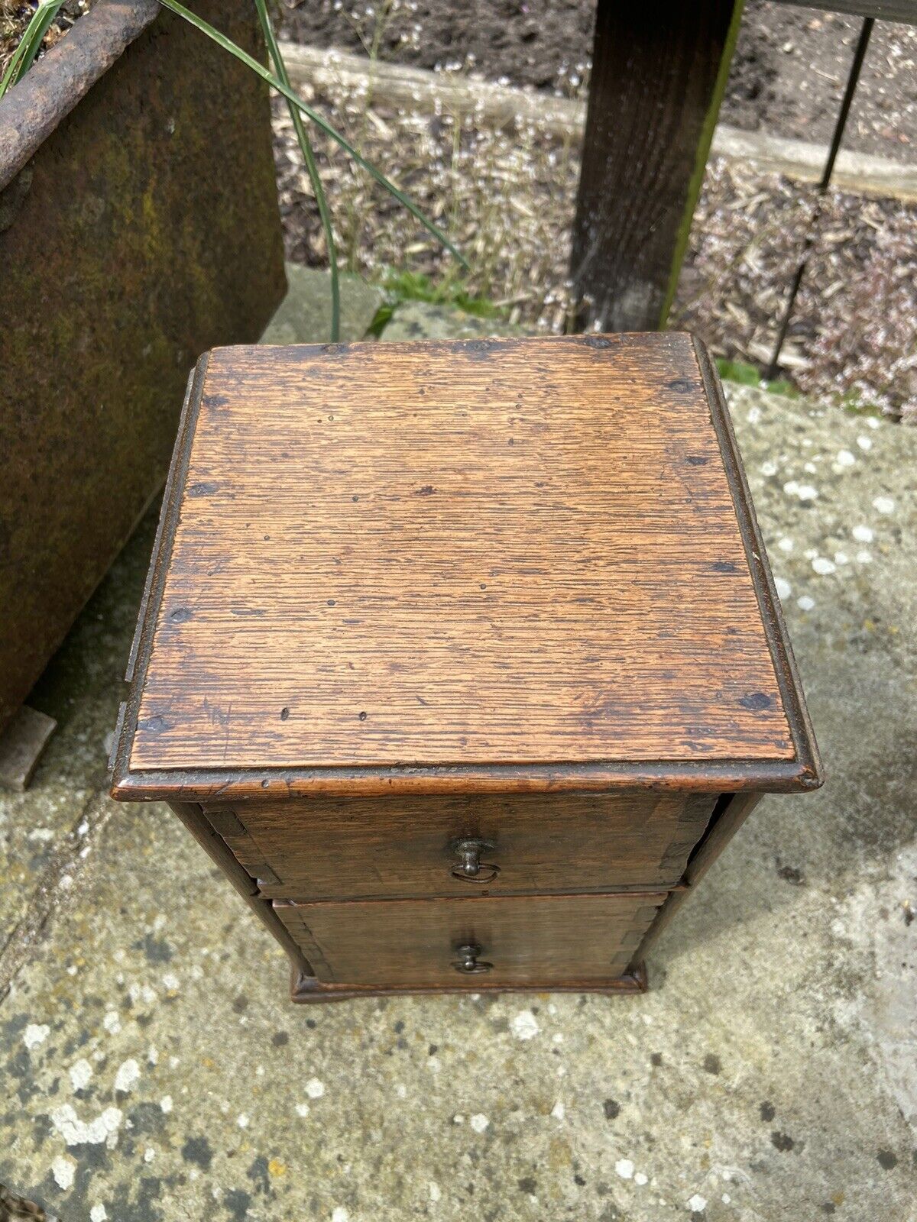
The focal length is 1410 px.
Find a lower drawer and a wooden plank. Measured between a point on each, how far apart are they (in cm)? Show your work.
Lower drawer: pixel (472, 940), depth ≈ 74.1 cm
Wooden plank: pixel (456, 565), depth ≈ 62.1 cm
Difference across the image ≈ 19.4 cm
Depth difference = 74.1 - 62.1 = 12.0 cm
Total distance = √(difference across the image² + depth difference²) = √(19.4² + 12.0²) = 22.8 cm
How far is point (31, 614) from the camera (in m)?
0.799
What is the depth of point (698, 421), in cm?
66.3
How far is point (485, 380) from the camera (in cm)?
68.2
